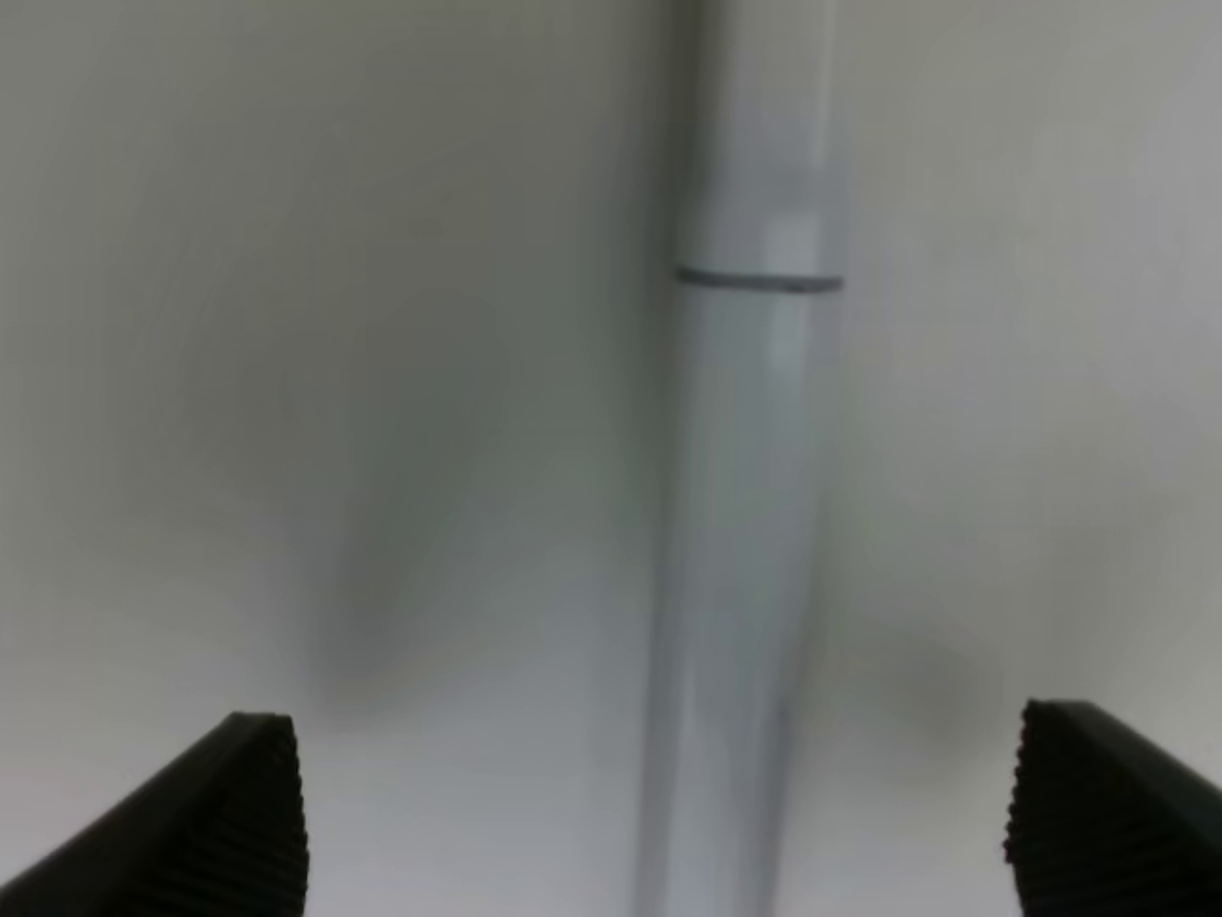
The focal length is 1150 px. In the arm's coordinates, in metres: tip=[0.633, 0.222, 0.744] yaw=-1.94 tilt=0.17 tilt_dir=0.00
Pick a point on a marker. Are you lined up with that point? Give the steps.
Marker: pixel (745, 574)
Where the gripper would land: (654, 731)
Error right in the image ≈ 0.010 m
Error up in the image ≈ 0.019 m
Image right, in the arm's axes = (cos(yaw), sin(yaw)) = (cos(-1.94), sin(-1.94)) = (-0.361, -0.933)
Image up, in the arm's axes = (-sin(yaw), cos(yaw)) = (0.933, -0.361)
Move = error right · image right + error up · image up = 0.010 · (-0.361, -0.933) + 0.019 · (0.933, -0.361) = (0.014, -0.016) m
Goal = tip + move = (0.633, 0.222) + (0.014, -0.016) = (0.647, 0.206) m
Length of the move = √(0.014² + (-0.016)²) = 0.021 m
Lined up (within 0.02 m)? 0.021 ≥ 0.02, so no
